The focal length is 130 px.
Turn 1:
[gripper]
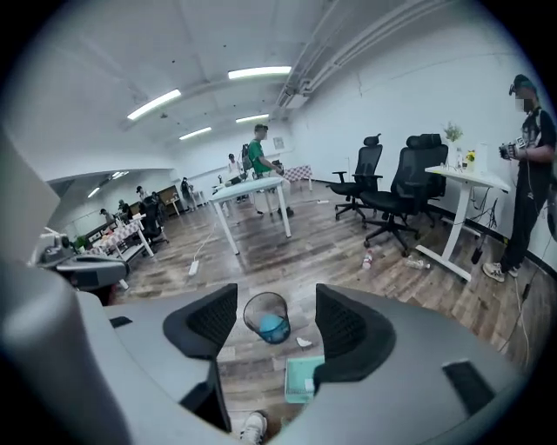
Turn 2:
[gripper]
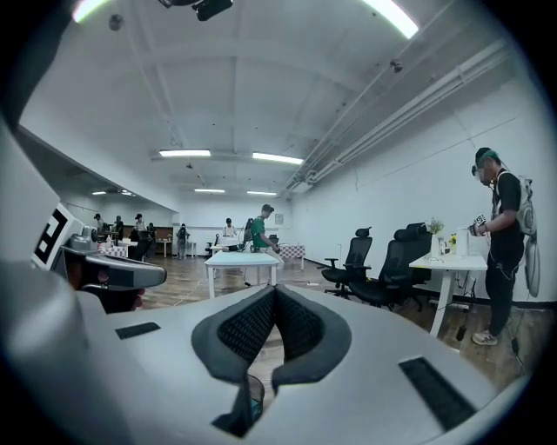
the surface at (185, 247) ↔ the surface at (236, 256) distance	4.56 m
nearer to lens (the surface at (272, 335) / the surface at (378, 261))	the surface at (272, 335)
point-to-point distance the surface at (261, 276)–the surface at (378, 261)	2.66 m
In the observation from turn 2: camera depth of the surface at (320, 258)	4.08 m
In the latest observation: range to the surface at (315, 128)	2.75 m
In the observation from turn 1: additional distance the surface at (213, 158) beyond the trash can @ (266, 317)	4.35 m
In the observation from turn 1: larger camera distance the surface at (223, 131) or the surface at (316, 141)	the surface at (223, 131)
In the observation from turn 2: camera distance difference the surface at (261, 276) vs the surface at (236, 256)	1.42 m
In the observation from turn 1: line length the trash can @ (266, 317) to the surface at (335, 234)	1.19 m
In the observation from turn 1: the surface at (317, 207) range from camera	2.40 m
